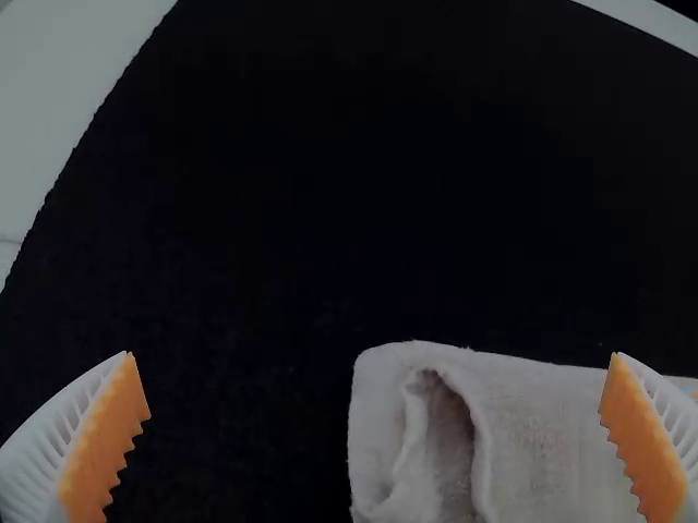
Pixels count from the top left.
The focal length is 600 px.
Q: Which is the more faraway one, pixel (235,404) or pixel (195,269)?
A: pixel (195,269)
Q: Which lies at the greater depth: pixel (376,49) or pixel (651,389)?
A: pixel (376,49)
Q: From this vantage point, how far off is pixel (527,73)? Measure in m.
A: 0.503 metres
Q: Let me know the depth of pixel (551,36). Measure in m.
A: 0.578 metres
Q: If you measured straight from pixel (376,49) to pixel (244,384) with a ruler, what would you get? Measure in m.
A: 0.313 metres
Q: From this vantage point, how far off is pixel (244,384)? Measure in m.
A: 0.256 metres
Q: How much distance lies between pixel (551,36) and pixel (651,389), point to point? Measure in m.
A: 0.557 metres
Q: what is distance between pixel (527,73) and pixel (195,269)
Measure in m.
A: 0.359 metres
